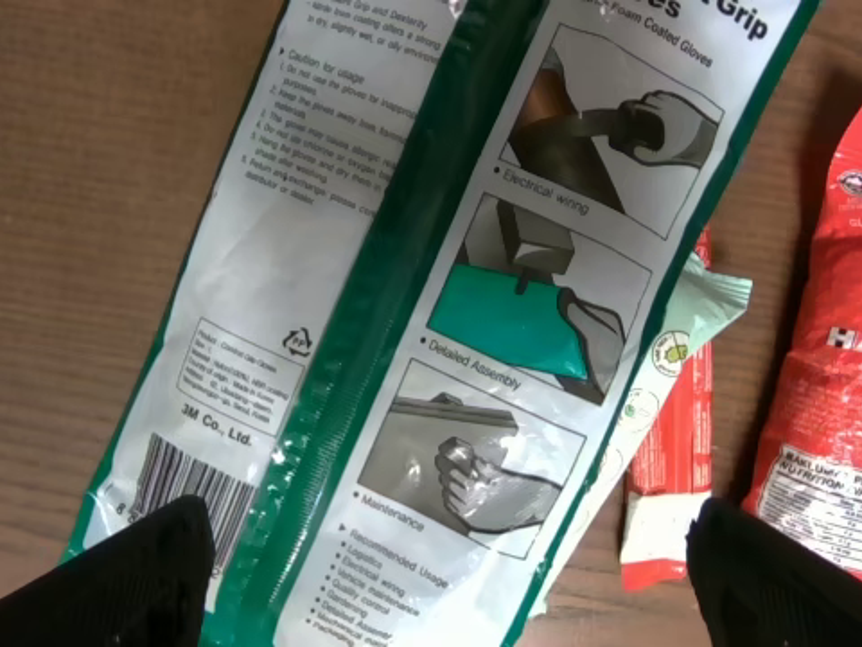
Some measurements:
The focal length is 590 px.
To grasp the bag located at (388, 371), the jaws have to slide left.
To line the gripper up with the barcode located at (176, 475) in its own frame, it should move 75 mm to the left and 37 mm down.
